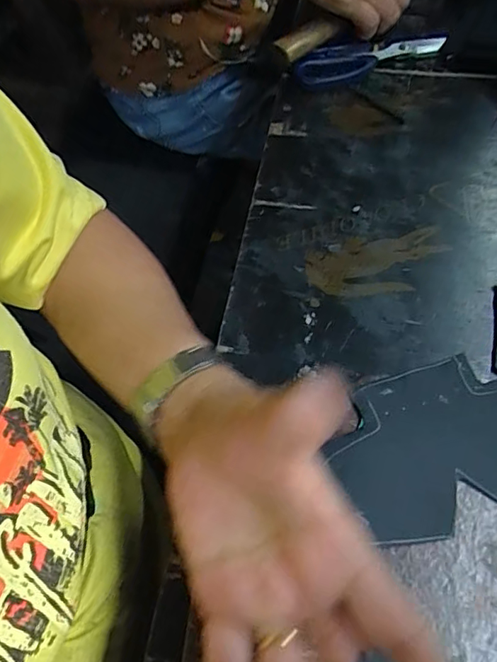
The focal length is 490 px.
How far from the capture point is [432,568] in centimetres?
25.0

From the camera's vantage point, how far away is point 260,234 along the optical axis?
38.4cm

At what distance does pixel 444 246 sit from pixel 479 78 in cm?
19.4

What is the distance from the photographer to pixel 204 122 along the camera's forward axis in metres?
0.70

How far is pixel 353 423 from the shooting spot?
28.6cm

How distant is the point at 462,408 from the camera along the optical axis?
283 mm

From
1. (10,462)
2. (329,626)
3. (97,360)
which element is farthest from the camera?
(97,360)

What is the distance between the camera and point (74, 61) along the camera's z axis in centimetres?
142.6

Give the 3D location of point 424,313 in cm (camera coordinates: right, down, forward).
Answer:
(12.2, -1.2, 34.1)

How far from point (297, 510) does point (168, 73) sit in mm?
667

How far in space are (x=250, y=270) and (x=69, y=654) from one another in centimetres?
26.3

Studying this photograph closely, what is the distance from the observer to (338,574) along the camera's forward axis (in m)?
0.18

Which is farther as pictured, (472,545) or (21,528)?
(472,545)

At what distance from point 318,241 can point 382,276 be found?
5.5 centimetres

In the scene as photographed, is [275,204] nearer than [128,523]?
No

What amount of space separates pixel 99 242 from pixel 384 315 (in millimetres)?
197

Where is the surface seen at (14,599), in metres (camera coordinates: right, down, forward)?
(-0.103, 0.119, 0.217)

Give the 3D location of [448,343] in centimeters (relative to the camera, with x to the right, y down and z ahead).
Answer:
(13.3, 0.8, 32.7)

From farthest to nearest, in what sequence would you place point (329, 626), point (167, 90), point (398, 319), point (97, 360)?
point (167, 90), point (398, 319), point (97, 360), point (329, 626)

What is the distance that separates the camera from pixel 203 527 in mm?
207

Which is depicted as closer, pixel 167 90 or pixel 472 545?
pixel 472 545

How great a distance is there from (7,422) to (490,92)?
0.46m

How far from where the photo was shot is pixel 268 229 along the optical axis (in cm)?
38.6
